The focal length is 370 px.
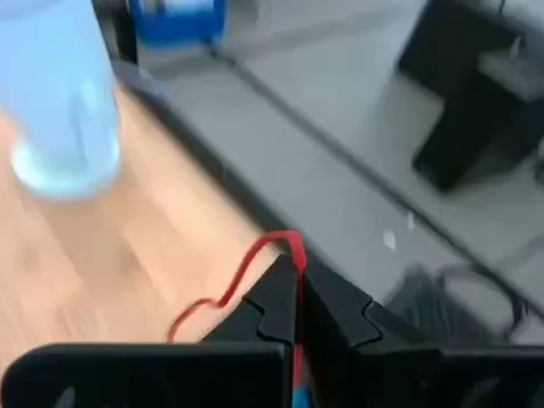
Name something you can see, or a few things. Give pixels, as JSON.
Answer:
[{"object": "clear round cup", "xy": [64, 102]}, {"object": "red rubber band", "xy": [237, 277]}]

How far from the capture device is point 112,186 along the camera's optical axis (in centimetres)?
36.8

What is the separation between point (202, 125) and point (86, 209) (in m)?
1.480

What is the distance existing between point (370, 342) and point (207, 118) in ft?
6.008

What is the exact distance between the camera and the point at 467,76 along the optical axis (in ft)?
4.833

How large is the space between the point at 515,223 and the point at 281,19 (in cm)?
203.0

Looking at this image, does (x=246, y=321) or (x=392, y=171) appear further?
(x=392, y=171)

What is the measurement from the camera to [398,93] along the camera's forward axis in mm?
2308

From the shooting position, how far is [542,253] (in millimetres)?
1640

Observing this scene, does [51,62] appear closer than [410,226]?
Yes

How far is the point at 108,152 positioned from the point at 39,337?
0.561ft

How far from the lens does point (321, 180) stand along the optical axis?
1.670m

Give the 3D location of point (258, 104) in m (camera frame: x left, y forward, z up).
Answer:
(0.072, 1.950, 0.528)

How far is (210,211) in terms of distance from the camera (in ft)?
1.221

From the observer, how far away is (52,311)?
27.9 cm

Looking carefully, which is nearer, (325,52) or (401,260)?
(401,260)

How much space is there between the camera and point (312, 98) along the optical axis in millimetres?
2093

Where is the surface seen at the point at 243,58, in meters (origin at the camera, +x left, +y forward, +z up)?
(0.179, 2.227, 0.889)
